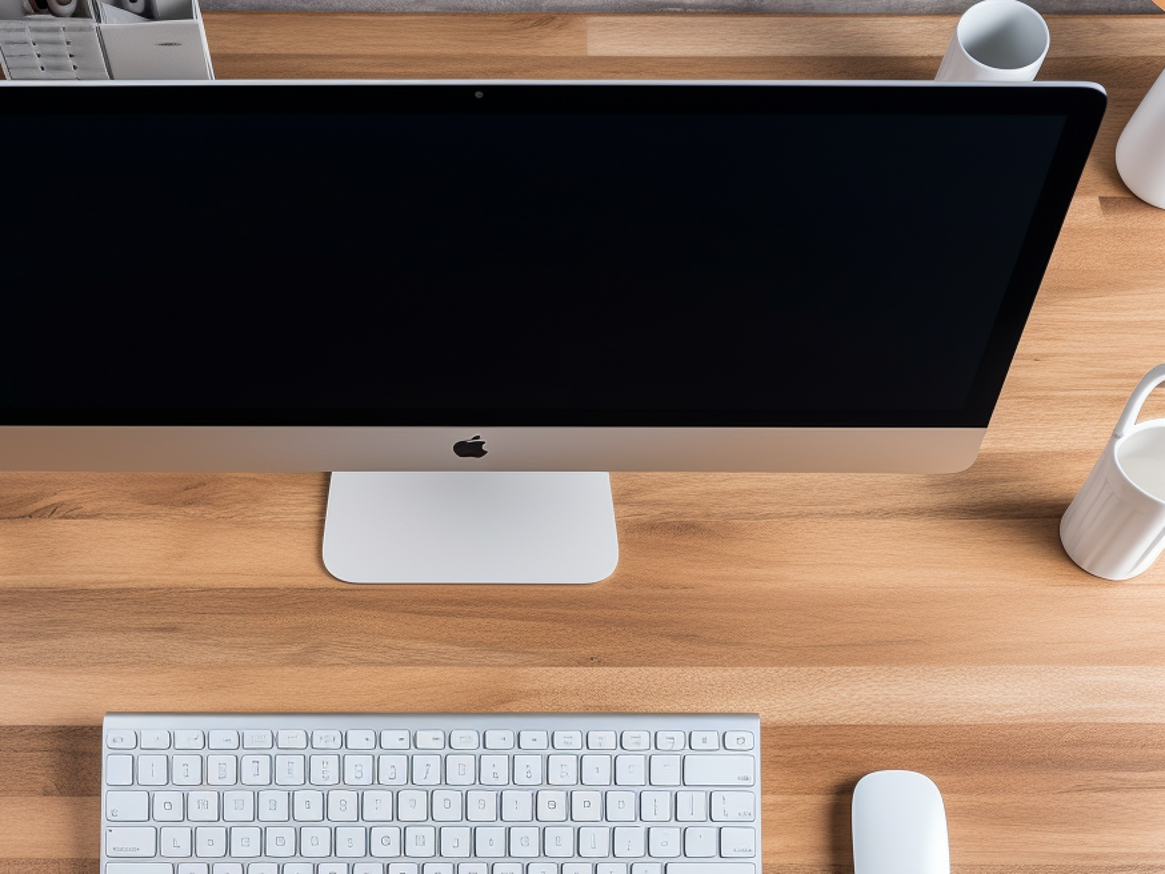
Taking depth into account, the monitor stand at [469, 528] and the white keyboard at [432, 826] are seventeen centimetres apart.
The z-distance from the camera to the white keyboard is eighty-eight centimetres.
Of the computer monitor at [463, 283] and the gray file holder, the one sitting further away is the gray file holder.
